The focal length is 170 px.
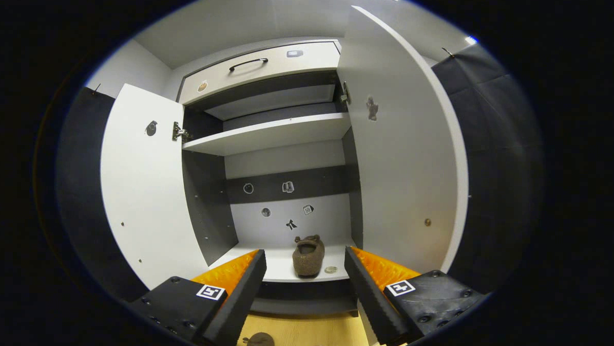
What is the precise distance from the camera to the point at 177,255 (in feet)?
0.858

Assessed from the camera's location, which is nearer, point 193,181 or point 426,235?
point 426,235

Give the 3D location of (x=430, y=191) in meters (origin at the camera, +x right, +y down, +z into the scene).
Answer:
(0.114, 0.018, 0.120)

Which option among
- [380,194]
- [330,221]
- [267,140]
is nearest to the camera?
[380,194]

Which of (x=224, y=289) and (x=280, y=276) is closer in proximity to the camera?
(x=224, y=289)

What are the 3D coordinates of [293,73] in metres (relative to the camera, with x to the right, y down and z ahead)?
(-0.031, -0.296, 0.357)

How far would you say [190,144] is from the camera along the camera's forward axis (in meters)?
0.369

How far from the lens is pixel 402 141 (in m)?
0.164

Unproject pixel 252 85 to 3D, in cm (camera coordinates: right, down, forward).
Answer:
(-14.6, -27.4, 37.6)

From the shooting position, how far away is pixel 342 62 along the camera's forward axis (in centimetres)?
29.5

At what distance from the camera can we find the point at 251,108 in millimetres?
572

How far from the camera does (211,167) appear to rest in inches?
21.19

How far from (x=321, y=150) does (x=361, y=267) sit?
581 millimetres

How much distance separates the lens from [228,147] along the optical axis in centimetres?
50.5

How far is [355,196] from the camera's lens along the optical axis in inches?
20.32

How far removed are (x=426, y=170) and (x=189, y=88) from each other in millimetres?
598

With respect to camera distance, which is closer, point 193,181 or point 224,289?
point 224,289

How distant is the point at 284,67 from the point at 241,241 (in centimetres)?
77.8

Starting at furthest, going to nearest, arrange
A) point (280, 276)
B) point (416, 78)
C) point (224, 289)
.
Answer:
point (280, 276)
point (416, 78)
point (224, 289)

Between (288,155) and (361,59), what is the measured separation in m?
0.504

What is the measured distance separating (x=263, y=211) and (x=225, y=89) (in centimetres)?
53.7

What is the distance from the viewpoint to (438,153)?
0.104 meters

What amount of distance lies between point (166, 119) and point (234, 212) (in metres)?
0.517
